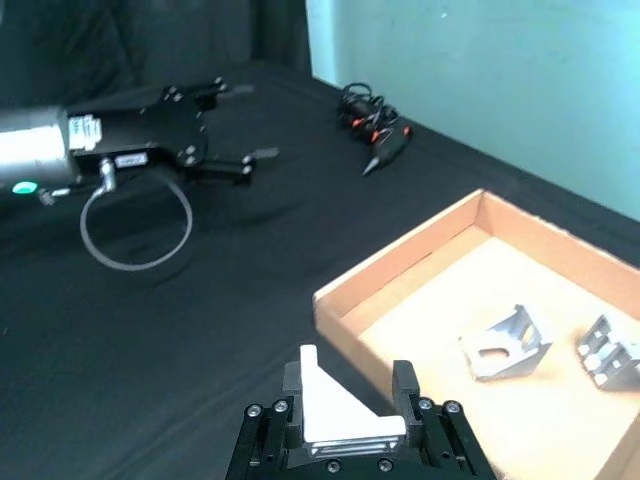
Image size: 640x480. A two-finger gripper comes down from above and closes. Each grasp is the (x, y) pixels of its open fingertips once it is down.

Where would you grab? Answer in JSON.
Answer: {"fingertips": [[509, 302], [523, 404]]}

